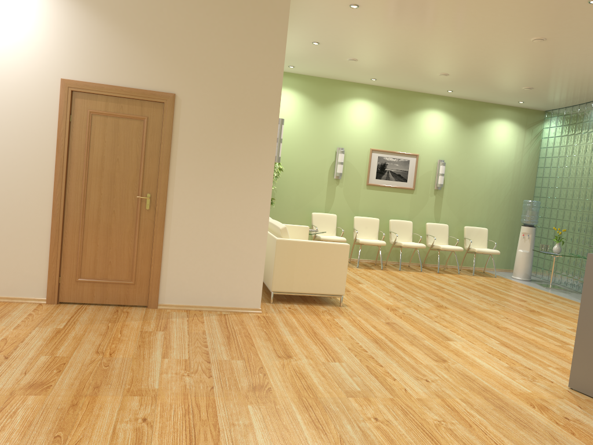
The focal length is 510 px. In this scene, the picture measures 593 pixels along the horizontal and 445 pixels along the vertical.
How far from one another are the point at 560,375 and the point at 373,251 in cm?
571

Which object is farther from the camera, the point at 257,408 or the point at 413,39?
the point at 413,39

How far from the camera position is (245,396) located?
129 inches

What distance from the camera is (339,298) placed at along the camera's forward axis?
254 inches

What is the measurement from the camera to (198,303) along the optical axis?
5218mm

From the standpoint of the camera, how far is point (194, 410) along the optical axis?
3.01m

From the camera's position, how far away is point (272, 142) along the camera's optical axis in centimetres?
522

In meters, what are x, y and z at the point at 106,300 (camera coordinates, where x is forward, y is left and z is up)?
(5.03, 1.86, -0.76)

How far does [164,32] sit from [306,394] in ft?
11.7

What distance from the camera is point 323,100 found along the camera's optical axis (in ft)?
31.0

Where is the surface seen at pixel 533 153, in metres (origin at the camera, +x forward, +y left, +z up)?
(10.50, -4.85, 1.42)

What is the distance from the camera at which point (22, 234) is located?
480 cm

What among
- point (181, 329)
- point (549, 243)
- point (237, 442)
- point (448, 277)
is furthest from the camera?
point (549, 243)

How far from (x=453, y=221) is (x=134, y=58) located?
730 centimetres

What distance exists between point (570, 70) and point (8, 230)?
7322mm

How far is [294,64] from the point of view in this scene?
8.62m

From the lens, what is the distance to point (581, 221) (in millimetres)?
9067

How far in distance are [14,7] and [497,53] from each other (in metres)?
5.61

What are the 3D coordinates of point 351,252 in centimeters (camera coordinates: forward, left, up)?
(955, -102, -57)

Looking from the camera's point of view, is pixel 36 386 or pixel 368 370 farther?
pixel 368 370

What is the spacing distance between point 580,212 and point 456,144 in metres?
2.54

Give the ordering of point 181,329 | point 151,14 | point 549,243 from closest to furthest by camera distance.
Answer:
point 181,329 < point 151,14 < point 549,243

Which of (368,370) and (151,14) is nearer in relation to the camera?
(368,370)
